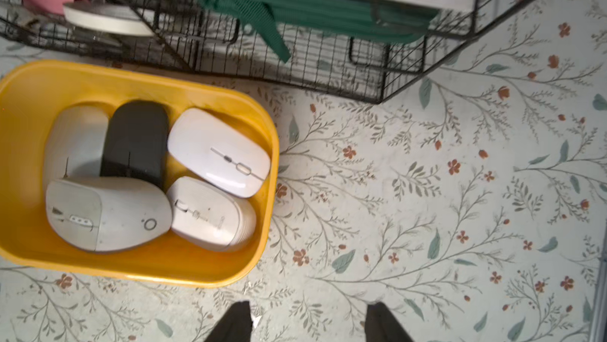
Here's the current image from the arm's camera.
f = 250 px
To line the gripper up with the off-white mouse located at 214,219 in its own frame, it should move 10.3 centimetres left and 7.1 centimetres down.
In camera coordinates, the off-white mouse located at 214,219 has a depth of 26.2 centimetres.
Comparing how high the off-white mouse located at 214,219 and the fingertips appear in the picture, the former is higher.
